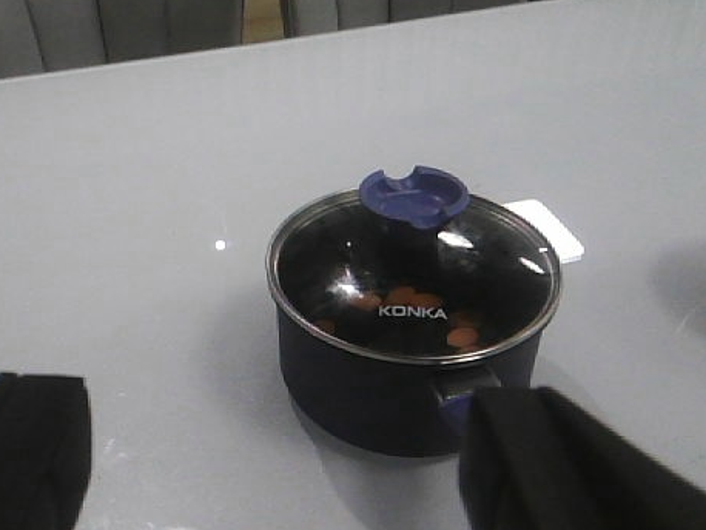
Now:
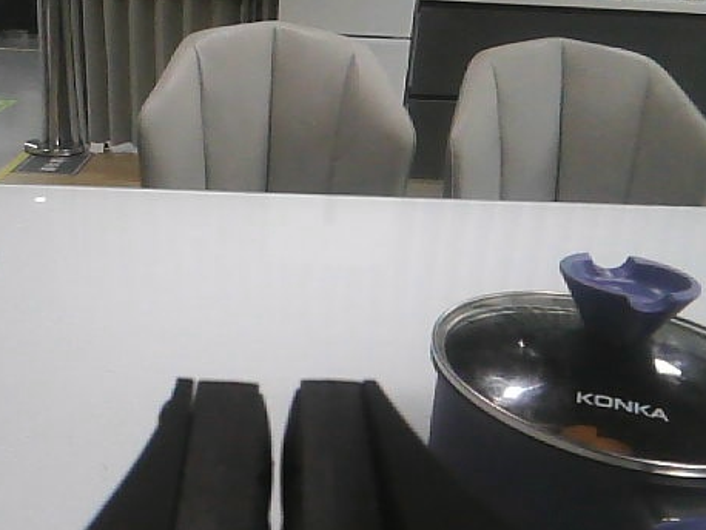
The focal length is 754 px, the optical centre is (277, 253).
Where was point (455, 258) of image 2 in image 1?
[293, 112]
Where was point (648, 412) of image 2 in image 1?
[432, 314]
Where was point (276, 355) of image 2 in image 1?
[140, 264]
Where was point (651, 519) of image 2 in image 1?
[439, 397]
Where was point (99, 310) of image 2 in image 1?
out of view
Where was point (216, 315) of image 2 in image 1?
[76, 230]
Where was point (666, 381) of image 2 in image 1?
[449, 275]
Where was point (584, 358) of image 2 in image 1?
[387, 264]
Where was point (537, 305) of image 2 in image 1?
[353, 201]
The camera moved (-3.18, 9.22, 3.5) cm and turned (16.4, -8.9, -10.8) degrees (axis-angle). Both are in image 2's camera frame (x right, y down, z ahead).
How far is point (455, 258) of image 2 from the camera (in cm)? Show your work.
In image 1: (293, 112)
Lens distortion: small
With the camera's turn undone = (293, 112) rotated by (-16.4, 8.9, 10.8) degrees = (417, 345)
Parallax in y = 345 − 258 = 87 px
Pixels from centre = 345 − 253 = 92 px
Depth = (focal length × move down − pixels from centre × move ahead) ÷ parallax = (754 × 9.22 − 92 × 3.5) ÷ 87 = (6951.88 − 322) ÷ 87 = 6629.88 ÷ 87 = 76.2 cm
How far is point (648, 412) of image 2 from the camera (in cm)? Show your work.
In image 1: (432, 314)
Lens distortion: small
With the camera's turn undone = (432, 314) rotated by (-16.4, 8.9, 10.8) degrees = (538, 595)
Parallax in y = 595 − 412 = 183 px
Pixels from centre = 595 − 253 = 342 px
Depth = (focal length × move down − pixels from centre × move ahead) ÷ parallax = (754 × 9.22 − 342 × 3.5) ÷ 183 = (6951.88 − 1197) ÷ 183 = 5754.88 ÷ 183 = 31.4 cm
